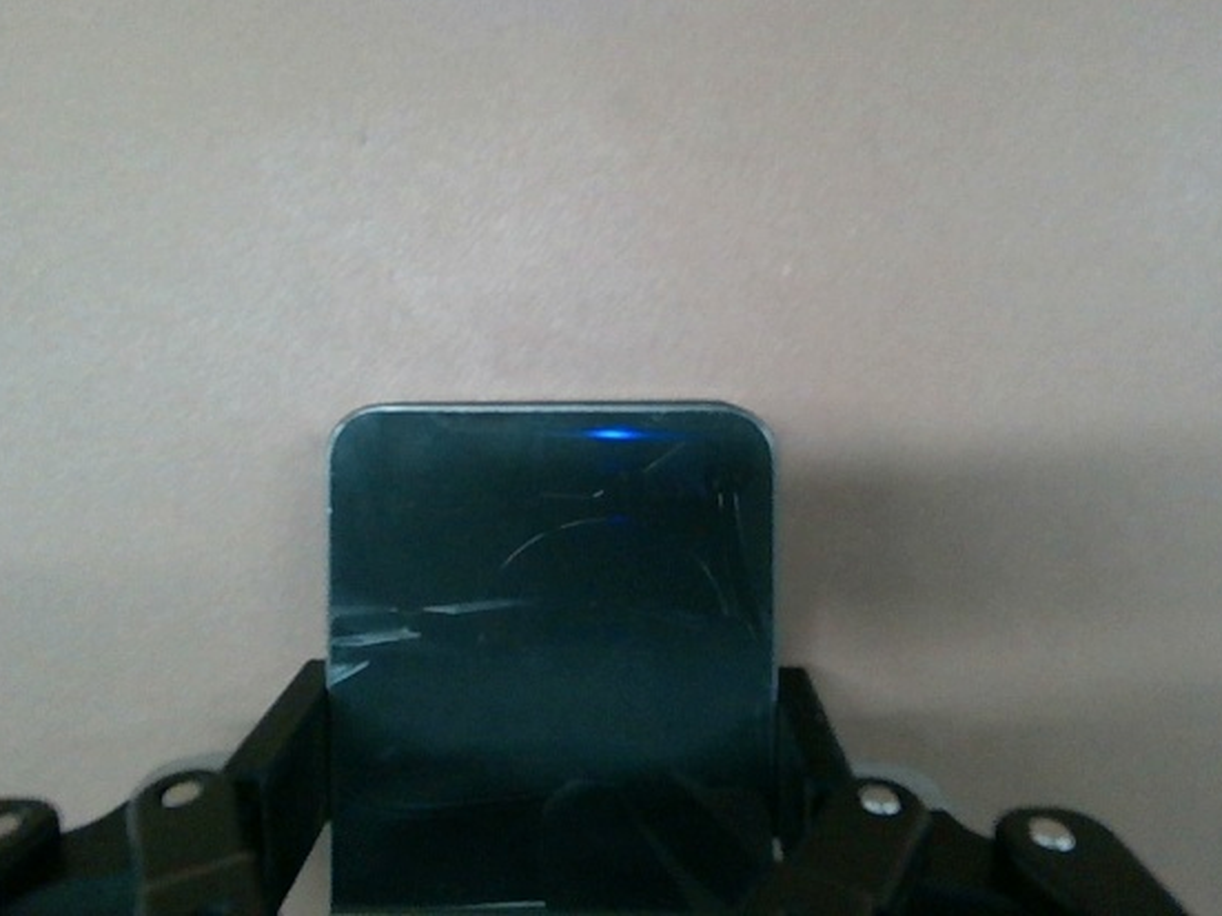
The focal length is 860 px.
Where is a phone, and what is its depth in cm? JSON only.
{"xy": [553, 670], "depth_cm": 14.0}
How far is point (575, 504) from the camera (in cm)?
14.0
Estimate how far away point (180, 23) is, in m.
0.160
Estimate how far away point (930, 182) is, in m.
0.154
